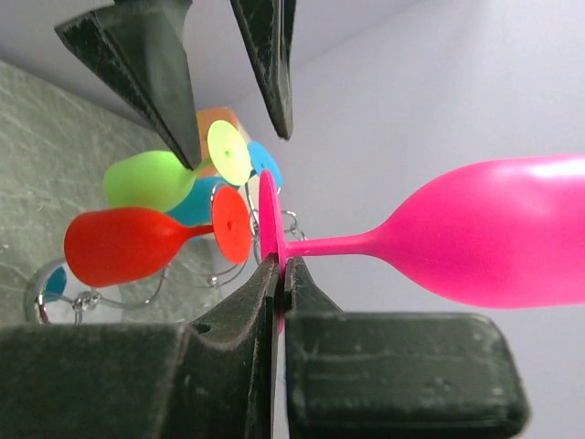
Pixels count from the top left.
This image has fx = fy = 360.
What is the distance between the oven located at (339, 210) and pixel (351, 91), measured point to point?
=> I don't see an oven.
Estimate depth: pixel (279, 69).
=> Approximately 15.7 cm.
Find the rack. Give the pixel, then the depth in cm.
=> (216, 280), 89.9 cm
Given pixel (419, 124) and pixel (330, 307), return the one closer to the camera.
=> Pixel (330, 307).
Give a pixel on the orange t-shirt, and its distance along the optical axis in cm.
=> No orange t-shirt in view, so I can't say.
